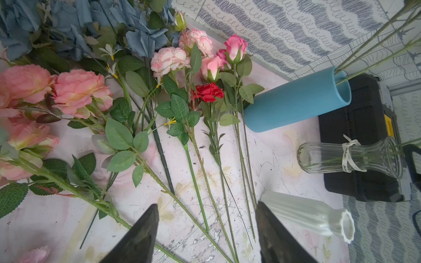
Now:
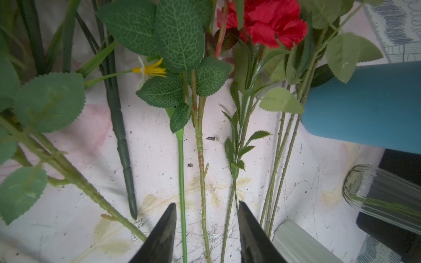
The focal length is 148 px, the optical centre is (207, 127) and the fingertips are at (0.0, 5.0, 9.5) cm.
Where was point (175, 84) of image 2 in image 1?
[180, 125]
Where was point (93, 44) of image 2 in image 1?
[148, 120]
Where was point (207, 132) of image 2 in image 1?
[198, 144]
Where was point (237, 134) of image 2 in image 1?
[213, 141]
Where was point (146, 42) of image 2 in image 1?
[169, 113]
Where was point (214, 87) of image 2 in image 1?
[196, 121]
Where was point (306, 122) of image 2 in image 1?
[251, 127]
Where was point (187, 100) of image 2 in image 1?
[186, 130]
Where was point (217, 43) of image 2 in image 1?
[193, 105]
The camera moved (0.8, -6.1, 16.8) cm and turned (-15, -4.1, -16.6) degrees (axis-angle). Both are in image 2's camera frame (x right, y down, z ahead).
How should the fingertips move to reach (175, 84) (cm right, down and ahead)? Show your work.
Same point in image 1: (180, 125)
Lens distortion: small
With the camera's turn undone = (180, 125) rotated by (15, 4.1, 16.6) degrees = (197, 79)
Parallax in x = 197 - 175 = 22 px
Pixels from centre = 197 - 207 = -10 px
Depth = (focal length × move right - pixels from centre × move ahead) / parallax = (148 × 0.8 - (-10) × 16.8) / 22 = (118.4 - (-168)) / 22 = 286.4 / 22 = 13.0 cm
Right of the camera ≈ -2.8 cm
Down from the camera ≈ -3.6 cm
From the fingertips = (right, down, depth) - fingertips = (-2.8, -3.6, 13.0) - (0.0, 5.0, 9.5) = (-2.8, -8.6, 3.5) cm
If I closed now, would that point be between the fingertips? no
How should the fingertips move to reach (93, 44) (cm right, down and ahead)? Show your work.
Same point in image 1: (148, 120)
Lens distortion: small
With the camera's turn undone = (148, 120) rotated by (15, 4.1, 16.6) degrees = (167, 65)
Parallax in x = 167 - 93 = 74 px
Pixels from centre = 167 - 207 = -40 px
Depth = (focal length × move right - pixels from centre × move ahead) / parallax = (148 × 0.8 - (-40) × 16.8) / 74 = (118.4 - (-672)) / 74 = 790.4 / 74 = 10.7 cm
Right of the camera ≈ -8.3 cm
Down from the camera ≈ -5.7 cm
From the fingertips = (right, down, depth) - fingertips = (-8.3, -5.7, 10.7) - (0.0, 5.0, 9.5) = (-8.3, -10.7, 1.2) cm
If I closed now, would that point be between the fingertips? no
